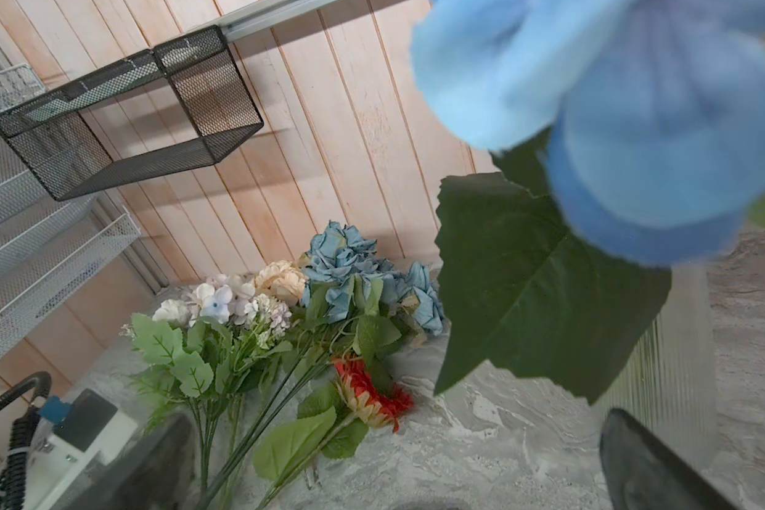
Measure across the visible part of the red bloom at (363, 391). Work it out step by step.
True size ≈ 7.2 cm
Endpoints: (338, 374), (400, 417)
Size in the image = √((400 − 338)² + (417 − 374)²) = 75 px
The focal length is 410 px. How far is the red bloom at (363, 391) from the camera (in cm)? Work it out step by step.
Depth = focal length × true size / size in the image = 410 × 7.2 / 75 = 39.4 cm
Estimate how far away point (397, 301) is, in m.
0.514
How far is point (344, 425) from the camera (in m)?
0.406
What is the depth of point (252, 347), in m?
0.490
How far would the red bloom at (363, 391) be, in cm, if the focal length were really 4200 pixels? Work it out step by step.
Depth = focal length × true size / size in the image = 4200 × 7.2 / 75 = 403.2 cm
